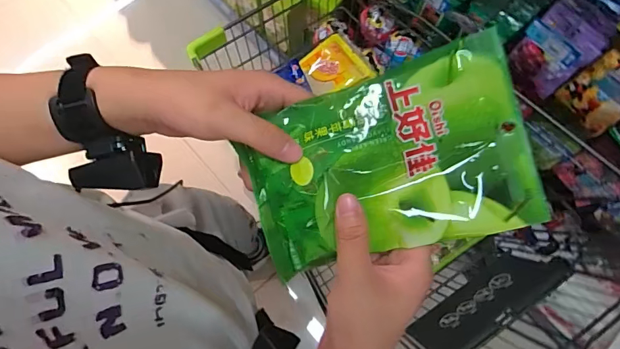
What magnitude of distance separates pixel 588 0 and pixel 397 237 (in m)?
0.747

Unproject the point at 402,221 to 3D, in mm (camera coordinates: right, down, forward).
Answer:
(66, 34, 300)

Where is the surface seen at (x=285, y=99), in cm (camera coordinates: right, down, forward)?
(-1.8, -5.6, 31.2)

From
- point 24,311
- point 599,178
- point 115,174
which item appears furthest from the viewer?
point 599,178

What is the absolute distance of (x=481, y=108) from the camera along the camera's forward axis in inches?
11.46

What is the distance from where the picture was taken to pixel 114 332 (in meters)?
0.255

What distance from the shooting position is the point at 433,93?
292 millimetres

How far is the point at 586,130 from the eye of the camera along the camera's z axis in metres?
0.871

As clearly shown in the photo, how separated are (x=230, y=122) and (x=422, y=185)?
0.141 meters

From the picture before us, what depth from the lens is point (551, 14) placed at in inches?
31.57

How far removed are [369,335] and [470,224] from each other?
10.4 centimetres

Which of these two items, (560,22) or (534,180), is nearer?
(534,180)

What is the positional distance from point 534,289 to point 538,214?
0.514m

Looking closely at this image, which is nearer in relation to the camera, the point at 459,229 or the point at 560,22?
the point at 459,229

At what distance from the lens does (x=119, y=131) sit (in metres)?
0.319

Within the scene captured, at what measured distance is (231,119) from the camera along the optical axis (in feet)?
0.924

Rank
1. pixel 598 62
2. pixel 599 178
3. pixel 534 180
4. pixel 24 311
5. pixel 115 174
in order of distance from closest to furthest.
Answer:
pixel 24 311 < pixel 534 180 < pixel 115 174 < pixel 598 62 < pixel 599 178

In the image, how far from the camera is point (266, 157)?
308 mm

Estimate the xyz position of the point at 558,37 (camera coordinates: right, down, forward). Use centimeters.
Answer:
(44.1, -24.3, 74.2)

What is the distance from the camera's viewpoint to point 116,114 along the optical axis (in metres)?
0.303

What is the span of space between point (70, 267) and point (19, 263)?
0.027m

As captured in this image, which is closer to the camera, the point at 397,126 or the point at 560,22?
the point at 397,126

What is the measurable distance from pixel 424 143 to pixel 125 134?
22.4 centimetres
